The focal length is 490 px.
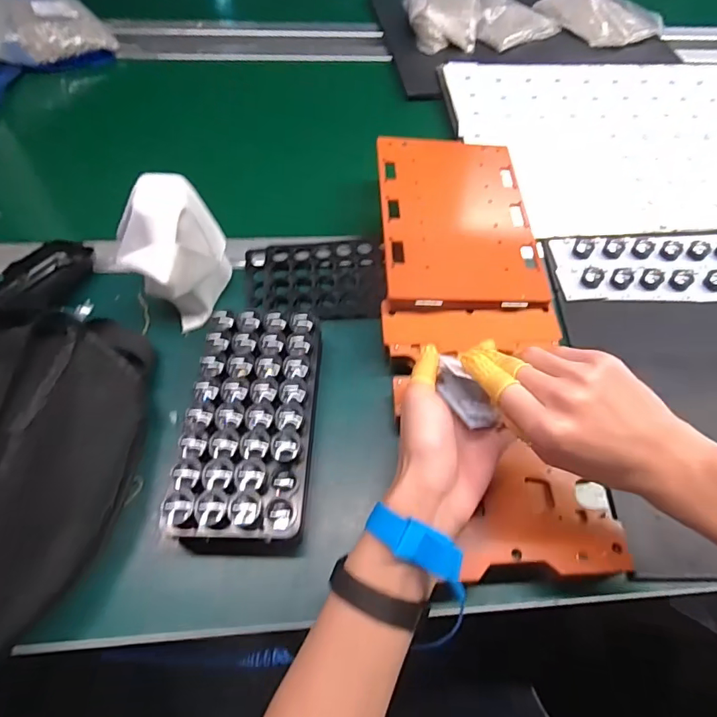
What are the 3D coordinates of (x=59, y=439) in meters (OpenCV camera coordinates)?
(-0.230, 0.062, 0.394)

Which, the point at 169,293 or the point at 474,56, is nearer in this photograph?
the point at 169,293

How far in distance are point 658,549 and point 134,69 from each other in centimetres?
95.4

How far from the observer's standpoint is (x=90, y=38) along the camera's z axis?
0.732 m

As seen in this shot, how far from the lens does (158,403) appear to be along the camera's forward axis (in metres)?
0.446

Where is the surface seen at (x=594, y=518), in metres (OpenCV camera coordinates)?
(0.180, 0.121, 0.366)

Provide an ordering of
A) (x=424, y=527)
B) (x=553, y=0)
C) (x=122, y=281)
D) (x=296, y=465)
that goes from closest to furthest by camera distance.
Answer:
(x=424, y=527)
(x=296, y=465)
(x=122, y=281)
(x=553, y=0)

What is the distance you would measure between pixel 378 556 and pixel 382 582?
0.014 metres

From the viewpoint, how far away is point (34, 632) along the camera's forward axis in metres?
0.344

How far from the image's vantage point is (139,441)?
42.1 centimetres

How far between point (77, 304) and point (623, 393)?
0.500 metres

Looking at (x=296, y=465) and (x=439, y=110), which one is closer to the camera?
(x=296, y=465)

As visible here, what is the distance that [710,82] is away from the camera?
2.354ft

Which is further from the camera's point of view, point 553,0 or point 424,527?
point 553,0

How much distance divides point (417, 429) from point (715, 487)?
0.178 meters

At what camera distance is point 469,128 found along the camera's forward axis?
0.659 meters

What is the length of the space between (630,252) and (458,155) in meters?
0.227

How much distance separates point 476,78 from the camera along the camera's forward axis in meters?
0.712

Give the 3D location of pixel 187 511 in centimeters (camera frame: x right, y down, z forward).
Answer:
(-12.1, 10.8, 35.9)

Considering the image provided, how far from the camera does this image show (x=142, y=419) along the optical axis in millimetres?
433

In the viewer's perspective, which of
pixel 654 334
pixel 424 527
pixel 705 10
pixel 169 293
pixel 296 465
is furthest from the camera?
pixel 705 10

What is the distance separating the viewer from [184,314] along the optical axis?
0.507 m

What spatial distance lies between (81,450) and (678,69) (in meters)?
0.970
